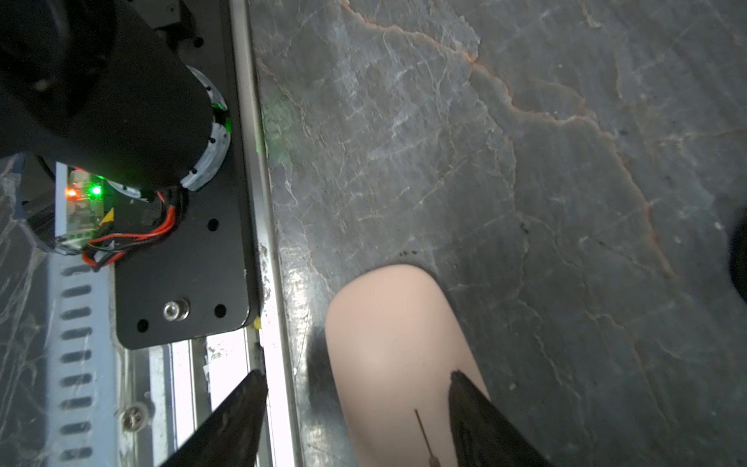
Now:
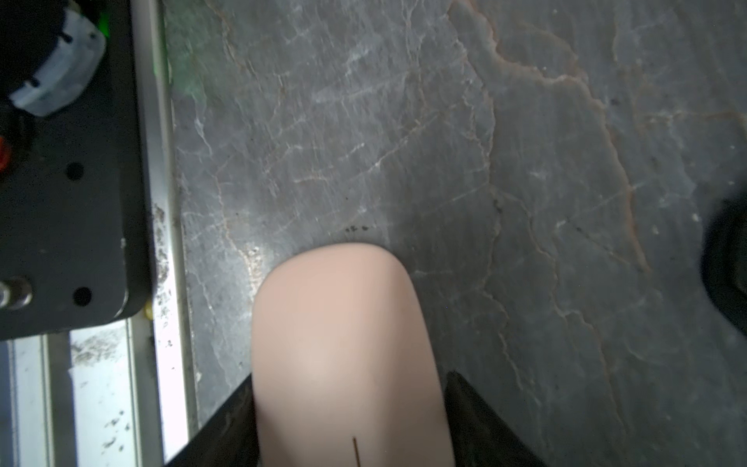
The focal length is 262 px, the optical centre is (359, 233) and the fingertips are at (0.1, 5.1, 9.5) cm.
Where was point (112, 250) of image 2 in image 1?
[238, 277]
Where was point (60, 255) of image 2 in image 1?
[205, 282]
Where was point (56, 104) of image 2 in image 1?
[203, 182]
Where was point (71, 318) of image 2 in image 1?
[213, 327]
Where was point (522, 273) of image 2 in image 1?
[552, 283]
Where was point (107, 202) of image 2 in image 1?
[233, 244]
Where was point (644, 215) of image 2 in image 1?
[664, 227]
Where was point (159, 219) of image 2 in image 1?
[264, 254]
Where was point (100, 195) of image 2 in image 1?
[229, 240]
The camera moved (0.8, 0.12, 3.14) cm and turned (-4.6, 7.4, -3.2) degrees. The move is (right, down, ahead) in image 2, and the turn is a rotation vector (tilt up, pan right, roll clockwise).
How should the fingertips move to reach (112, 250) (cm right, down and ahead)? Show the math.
In image 1: (238, 277)
Lens distortion: small
Corrected for the turn = (238, 277) rotated by (4.6, -7.4, 3.2) degrees = (194, 250)
Disparity in x = 194 - 112 = 82 px
Pixels from centre = 194 - 359 = -165 px
Depth = (focal length · move right - pixels from centre · move ahead) / disparity = (262 · 0.8 - (-165) · 3.14) / 82 = (209.6 - (-518.1)) / 82 = 727.7 / 82 = 8.9 cm
Right of the camera = (x - centre x) · depth / focal length = (112 - 359) · 8.9 / 262 = -8.4 cm
Down from the camera = (y - centre y) · depth / focal length = (250 - 233) · 8.9 / 262 = 0.6 cm
Offset = (right, down, depth) - fingertips = (-8.4, 0.6, 8.9) - (0.1, 5.1, 9.5) = (-8.5, -4.5, -0.6) cm
Between the fingers? no
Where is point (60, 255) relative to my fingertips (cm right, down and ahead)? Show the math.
In image 1: (205, 282)
Lens distortion: small
Corrected for the turn = (205, 282) rotated by (4.6, -7.4, 3.2) degrees = (155, 254)
Disparity in x = 155 - 60 = 95 px
Pixels from centre = 155 - 359 = -204 px
Depth = (focal length · move right - pixels from centre · move ahead) / disparity = (262 · 0.8 - (-204) · 3.14) / 95 = (209.6 - (-640.56)) / 95 = 850.16 / 95 = 8.9 cm
Right of the camera = (x - centre x) · depth / focal length = (60 - 359) · 8.9 / 262 = -10.2 cm
Down from the camera = (y - centre y) · depth / focal length = (255 - 233) · 8.9 / 262 = 0.7 cm
Offset = (right, down, depth) - fingertips = (-10.2, 0.7, 8.9) - (0.1, 5.1, 9.5) = (-10.3, -4.4, -0.6) cm
Between the fingers? no
